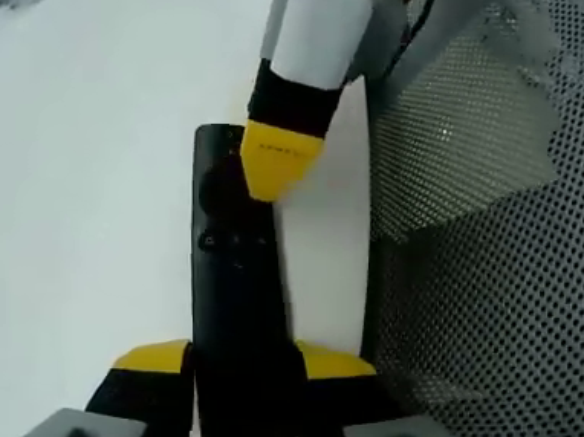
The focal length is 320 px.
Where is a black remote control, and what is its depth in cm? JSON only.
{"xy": [248, 361], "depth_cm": 10.4}
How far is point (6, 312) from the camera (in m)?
0.128
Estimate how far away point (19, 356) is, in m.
0.116
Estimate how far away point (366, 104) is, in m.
0.206
